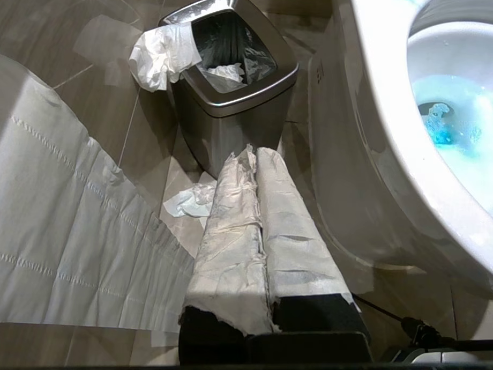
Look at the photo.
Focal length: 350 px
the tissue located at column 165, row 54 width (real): 10.4 centimetres
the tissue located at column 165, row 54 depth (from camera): 53.7 centimetres
